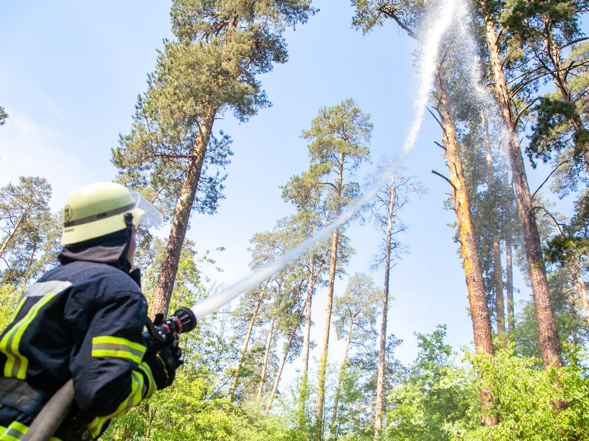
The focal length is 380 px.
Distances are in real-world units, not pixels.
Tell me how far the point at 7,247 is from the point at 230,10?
95.9 ft

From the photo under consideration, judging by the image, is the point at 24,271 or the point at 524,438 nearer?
the point at 524,438

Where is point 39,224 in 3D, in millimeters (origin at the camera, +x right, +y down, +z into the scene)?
(-22042, 391, 32665)

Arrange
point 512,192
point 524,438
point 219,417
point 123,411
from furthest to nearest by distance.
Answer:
1. point 512,192
2. point 219,417
3. point 524,438
4. point 123,411

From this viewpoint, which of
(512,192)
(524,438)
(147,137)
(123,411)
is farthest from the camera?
(512,192)

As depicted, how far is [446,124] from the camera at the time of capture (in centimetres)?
1189

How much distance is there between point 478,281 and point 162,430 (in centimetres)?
887

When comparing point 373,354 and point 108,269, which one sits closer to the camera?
point 108,269

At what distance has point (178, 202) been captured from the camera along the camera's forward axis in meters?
11.5

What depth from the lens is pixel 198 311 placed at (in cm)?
224

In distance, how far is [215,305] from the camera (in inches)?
93.5

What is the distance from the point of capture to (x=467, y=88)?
18.7 m

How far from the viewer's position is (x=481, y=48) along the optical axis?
604 inches

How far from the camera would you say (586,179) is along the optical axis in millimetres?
16708

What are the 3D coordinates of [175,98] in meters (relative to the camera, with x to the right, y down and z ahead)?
(-3.56, -3.63, 11.41)

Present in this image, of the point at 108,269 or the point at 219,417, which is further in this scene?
the point at 219,417

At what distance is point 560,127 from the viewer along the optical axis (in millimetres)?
15475

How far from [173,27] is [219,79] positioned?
364cm

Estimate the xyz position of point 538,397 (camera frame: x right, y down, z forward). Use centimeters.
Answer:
(446, 326, 700)

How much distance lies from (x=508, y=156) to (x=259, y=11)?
9335mm

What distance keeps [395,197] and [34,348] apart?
85.8 ft

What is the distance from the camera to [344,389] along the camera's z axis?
1355cm

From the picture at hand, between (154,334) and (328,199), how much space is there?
20.6 m
